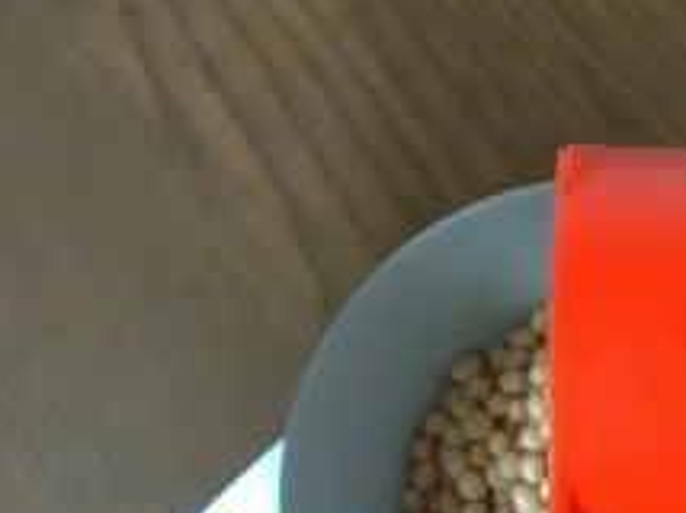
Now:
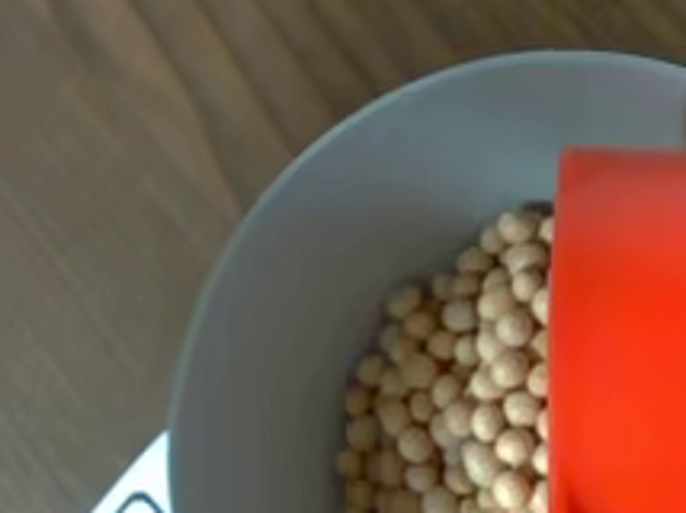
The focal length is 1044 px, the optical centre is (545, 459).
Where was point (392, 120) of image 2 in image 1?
[475, 225]
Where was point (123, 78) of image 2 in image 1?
[221, 173]
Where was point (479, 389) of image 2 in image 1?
[527, 441]
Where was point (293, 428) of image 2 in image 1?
[372, 467]
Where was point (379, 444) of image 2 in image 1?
[440, 484]
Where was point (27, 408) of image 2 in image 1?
[117, 450]
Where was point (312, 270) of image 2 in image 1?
[398, 339]
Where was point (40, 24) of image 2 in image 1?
[150, 124]
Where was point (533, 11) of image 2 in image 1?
[575, 136]
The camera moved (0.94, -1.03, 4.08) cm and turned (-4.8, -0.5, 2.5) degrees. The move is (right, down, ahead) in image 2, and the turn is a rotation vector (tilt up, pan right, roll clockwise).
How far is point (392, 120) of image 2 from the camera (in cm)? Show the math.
Same point in image 1: (475, 225)
Lens distortion: small
With the camera's turn undone = (475, 225) rotated by (4.8, 0.5, -2.5) degrees = (470, 135)
Disparity in x = 470 - 392 = 78 px
Pixels from centre = 470 - 545 = -75 px
Depth = (focal length × move right - pixels from centre × move ahead) / disparity = (1044 × 0.94 - (-75) × 4.08) / 78 = (981.36 - (-306)) / 78 = 1287.36 / 78 = 16.5 cm
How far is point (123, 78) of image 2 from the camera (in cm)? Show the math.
Same point in image 1: (221, 173)
Lens distortion: small
With the camera's turn undone = (221, 173) rotated by (4.8, 0.5, -2.5) degrees = (208, 92)
Disparity in x = 208 - 123 = 85 px
Pixels from centre = 208 - 545 = -337 px
Depth = (focal length × move right - pixels from centre × move ahead) / disparity = (1044 × 0.94 - (-337) × 4.08) / 85 = (981.36 - (-1374.96)) / 85 = 2356.32 / 85 = 27.7 cm
